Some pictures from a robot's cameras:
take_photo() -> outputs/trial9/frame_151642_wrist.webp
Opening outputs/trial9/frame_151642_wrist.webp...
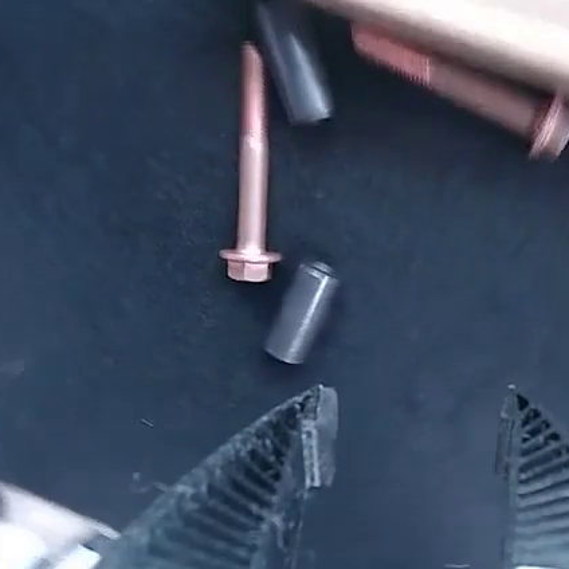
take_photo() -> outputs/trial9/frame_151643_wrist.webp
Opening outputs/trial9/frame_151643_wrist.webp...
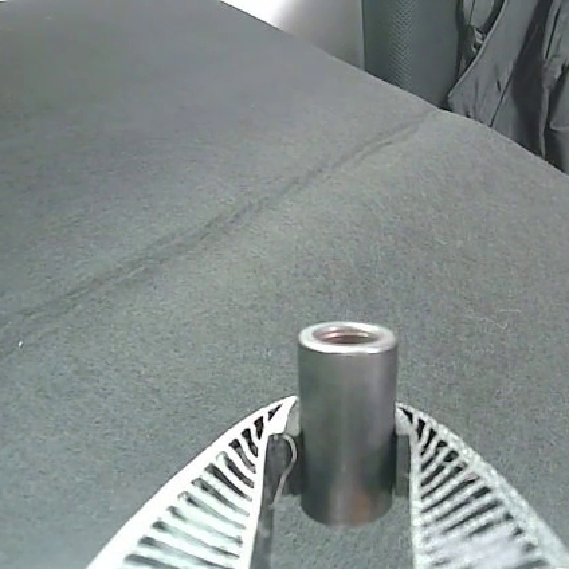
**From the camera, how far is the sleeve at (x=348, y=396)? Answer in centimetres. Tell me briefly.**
11.5 cm or so.

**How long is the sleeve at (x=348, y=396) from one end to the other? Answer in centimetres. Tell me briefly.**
Probably 4.1 cm.

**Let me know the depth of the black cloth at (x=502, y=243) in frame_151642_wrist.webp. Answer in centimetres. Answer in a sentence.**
I'd estimate 22.2 cm.

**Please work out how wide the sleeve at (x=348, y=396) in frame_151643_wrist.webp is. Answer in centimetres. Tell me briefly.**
Around 1.9 cm, I'd say.

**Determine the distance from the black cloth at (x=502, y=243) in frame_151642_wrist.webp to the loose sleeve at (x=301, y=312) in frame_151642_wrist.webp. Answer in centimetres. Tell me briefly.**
Approximately 7.7 cm.

